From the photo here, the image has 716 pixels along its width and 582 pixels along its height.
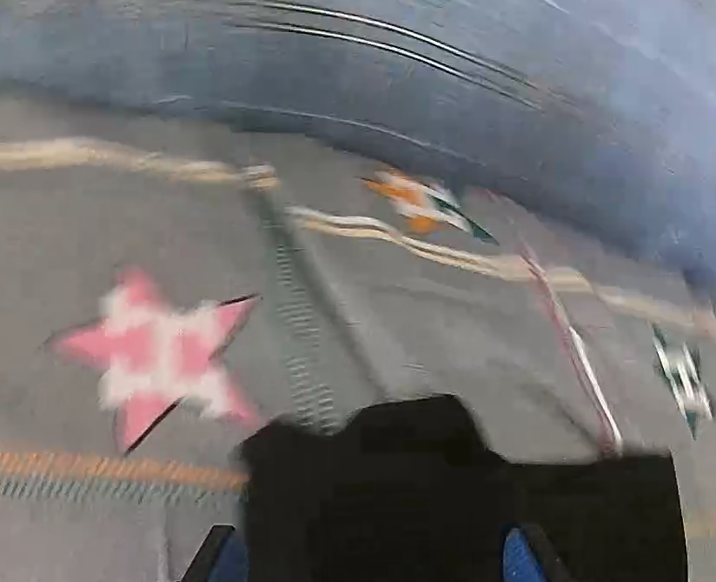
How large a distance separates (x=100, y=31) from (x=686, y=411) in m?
0.502

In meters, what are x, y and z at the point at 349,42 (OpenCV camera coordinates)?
(-0.007, -0.179, 0.353)

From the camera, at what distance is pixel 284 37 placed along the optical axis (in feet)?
1.126

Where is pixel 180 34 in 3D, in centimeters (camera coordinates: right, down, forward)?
(-12.1, -18.2, 32.5)

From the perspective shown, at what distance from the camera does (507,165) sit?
44.5cm

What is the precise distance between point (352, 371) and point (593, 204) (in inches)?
13.62

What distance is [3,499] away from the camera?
0.522 feet

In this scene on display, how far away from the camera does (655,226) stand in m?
0.501

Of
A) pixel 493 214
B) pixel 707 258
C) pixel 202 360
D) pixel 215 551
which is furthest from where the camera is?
pixel 707 258

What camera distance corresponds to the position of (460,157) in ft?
1.435

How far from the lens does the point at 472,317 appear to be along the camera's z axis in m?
0.306

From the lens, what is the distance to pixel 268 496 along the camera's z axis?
0.644 ft

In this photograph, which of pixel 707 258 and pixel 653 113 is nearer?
pixel 653 113

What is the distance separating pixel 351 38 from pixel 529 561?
35.2 centimetres

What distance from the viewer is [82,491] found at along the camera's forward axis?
172 mm

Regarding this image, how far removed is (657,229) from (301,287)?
0.421 meters

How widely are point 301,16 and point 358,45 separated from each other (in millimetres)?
47

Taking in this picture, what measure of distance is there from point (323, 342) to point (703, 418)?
30.9cm

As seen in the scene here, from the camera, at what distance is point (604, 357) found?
13.11 inches

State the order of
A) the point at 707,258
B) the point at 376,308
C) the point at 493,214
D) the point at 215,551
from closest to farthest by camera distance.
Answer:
the point at 215,551, the point at 376,308, the point at 493,214, the point at 707,258

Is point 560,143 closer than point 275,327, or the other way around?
point 275,327

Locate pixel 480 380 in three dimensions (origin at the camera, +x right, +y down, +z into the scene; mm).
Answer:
(66, 47, 278)

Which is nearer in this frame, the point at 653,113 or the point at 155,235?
the point at 155,235
